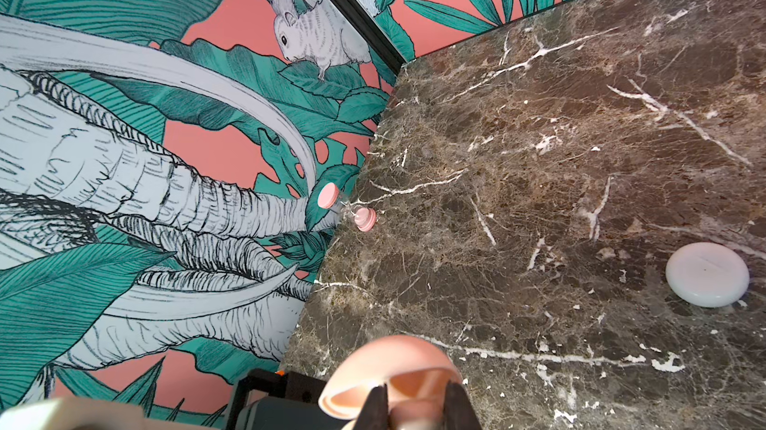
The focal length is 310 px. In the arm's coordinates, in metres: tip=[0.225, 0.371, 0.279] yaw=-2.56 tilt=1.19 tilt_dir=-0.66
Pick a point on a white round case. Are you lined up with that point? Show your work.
White round case: at (705, 275)
Where the gripper would land if lowered straight down: (410, 401)
Offset right in the picture: about 0.109 m
Offset up in the picture: about 0.096 m
Picture right, in the arm's axes = (cos(yaw), sin(yaw)) = (cos(-2.56), sin(-2.56)) = (-0.836, -0.549)
Picture up, in the arm's axes = (-sin(yaw), cos(yaw)) = (0.549, -0.836)
Move = offset right * picture right + offset up * picture up = 0.109 * (-0.836, -0.549) + 0.096 * (0.549, -0.836) = (-0.038, -0.140) m
Goal = tip + move = (0.225, 0.371) + (-0.038, -0.140) = (0.187, 0.231) m
Length of the move = sqrt((-0.038)^2 + (-0.140)^2) = 0.145 m
Lined up (within 0.02 m)? 0.145 >= 0.02, so no
